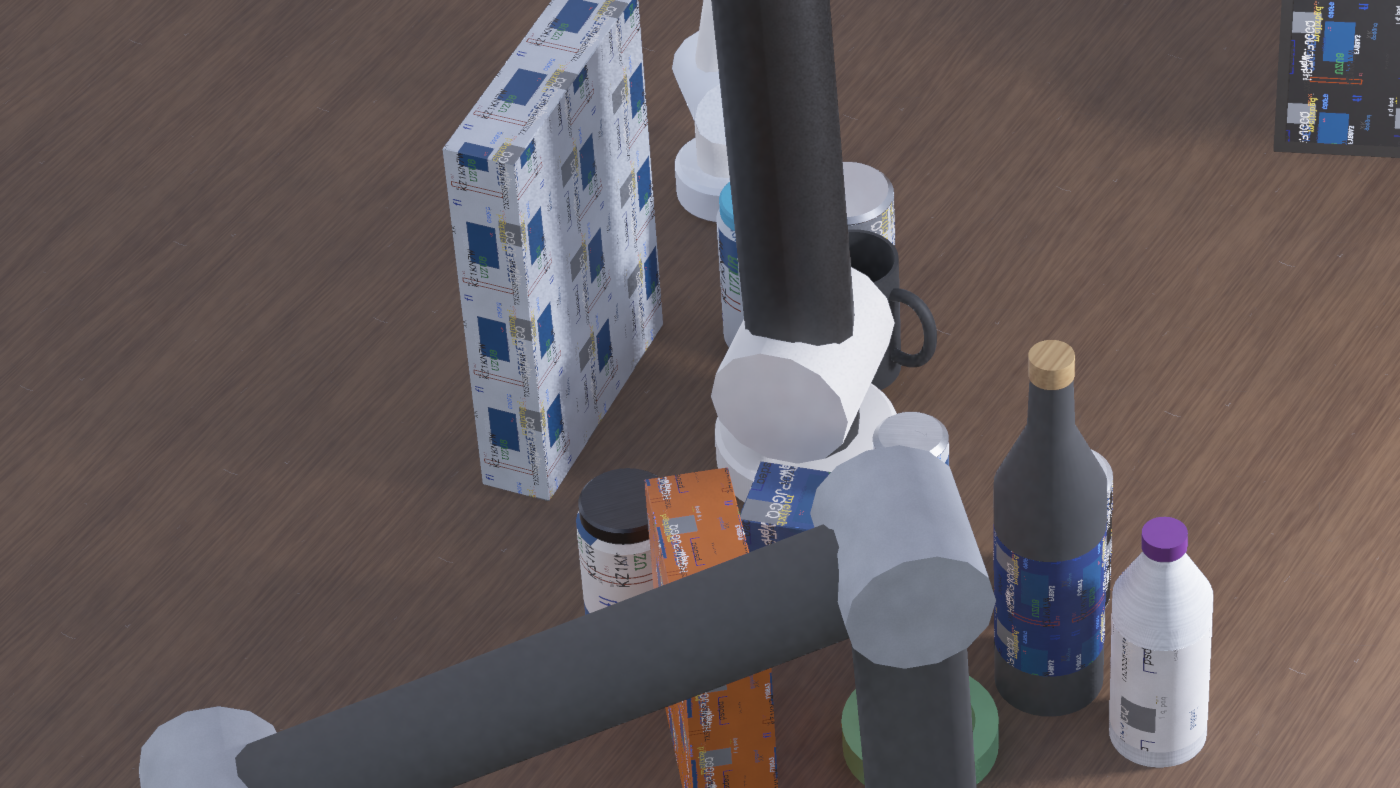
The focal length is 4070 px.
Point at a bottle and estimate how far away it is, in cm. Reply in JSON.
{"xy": [1050, 551], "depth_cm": 270.5}
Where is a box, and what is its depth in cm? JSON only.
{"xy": [555, 240], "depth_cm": 288.8}
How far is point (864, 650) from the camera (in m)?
2.040
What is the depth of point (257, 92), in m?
3.383
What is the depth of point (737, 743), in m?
2.657
